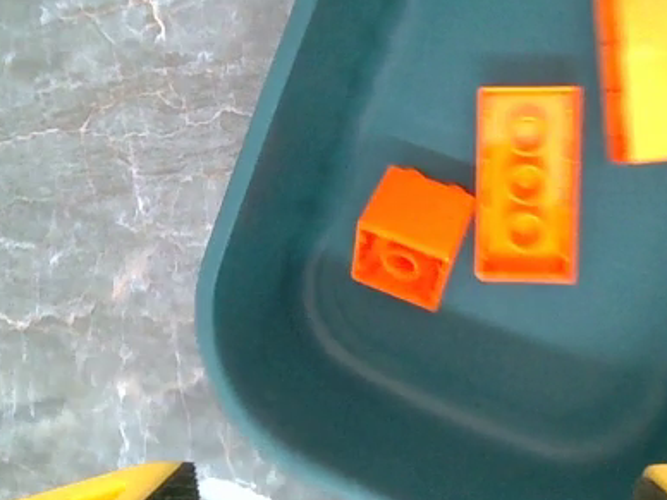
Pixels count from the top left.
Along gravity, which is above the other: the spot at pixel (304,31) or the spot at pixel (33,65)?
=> spot at pixel (304,31)
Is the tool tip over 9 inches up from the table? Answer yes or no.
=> no
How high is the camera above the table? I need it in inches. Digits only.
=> 9.6
